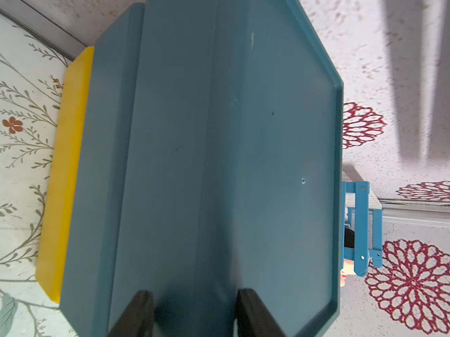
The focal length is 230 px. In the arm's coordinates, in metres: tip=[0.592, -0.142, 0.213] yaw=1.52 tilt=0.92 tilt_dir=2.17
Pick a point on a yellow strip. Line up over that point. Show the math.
Yellow strip: at (58, 212)
Spot straight below the gripper: (201, 301)
Gap right in the picture ≈ -0.014 m
Gap up in the picture ≈ 0.022 m
Picture right, in the arm's axes = (cos(yaw), sin(yaw)) = (cos(1.52), sin(1.52)) = (0.051, 0.999)
Picture up, in the arm's axes = (-sin(yaw), cos(yaw)) = (-0.999, 0.051)
Move = gap right * picture right + gap up * picture up = -0.014 * (0.051, 0.999) + 0.022 * (-0.999, 0.051) = (-0.023, -0.013) m
Target = tip + move = (0.592, -0.142) + (-0.023, -0.013) = (0.569, -0.155) m
Length of the move = sqrt((-0.023)^2 + (-0.013)^2) = 0.026 m
Already lined up (within 0.02 m)? 0.026 >= 0.02, so no
